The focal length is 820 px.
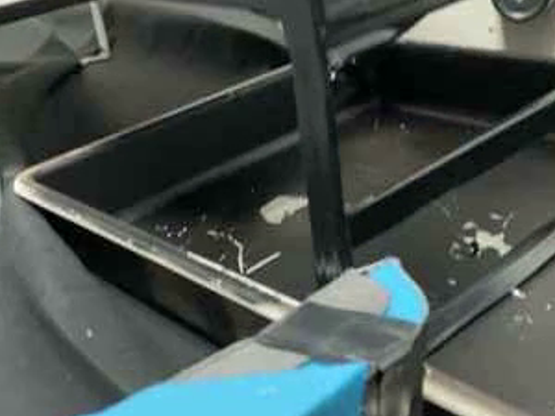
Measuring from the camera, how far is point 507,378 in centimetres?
32.4

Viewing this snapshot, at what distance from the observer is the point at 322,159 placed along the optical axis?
27.3 centimetres

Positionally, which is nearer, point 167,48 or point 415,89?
point 415,89

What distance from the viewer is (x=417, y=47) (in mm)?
589

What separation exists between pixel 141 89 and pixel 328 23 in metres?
0.527

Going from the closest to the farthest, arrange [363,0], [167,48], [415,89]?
[363,0] → [415,89] → [167,48]

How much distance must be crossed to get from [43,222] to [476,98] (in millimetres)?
303

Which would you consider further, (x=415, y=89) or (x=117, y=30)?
(x=117, y=30)

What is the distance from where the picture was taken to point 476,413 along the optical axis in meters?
0.238

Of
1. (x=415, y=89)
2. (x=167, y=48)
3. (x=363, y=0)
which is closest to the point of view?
(x=363, y=0)

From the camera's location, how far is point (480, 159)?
0.336 metres

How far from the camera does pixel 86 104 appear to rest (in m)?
0.735

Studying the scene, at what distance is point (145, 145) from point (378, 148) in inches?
6.15

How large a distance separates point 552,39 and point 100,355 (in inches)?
17.51

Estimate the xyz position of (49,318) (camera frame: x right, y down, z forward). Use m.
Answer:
(-0.099, 0.048, 0.358)

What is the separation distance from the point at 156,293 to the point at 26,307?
0.217ft

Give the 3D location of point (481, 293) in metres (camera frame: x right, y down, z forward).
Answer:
(0.091, 0.038, 0.370)

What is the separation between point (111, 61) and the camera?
856 millimetres

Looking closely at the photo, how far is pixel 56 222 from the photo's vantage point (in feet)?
1.384

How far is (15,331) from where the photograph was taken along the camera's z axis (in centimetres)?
38.8

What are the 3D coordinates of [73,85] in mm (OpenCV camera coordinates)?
(-197, -118, 795)

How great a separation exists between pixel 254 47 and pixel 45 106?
20.1 cm
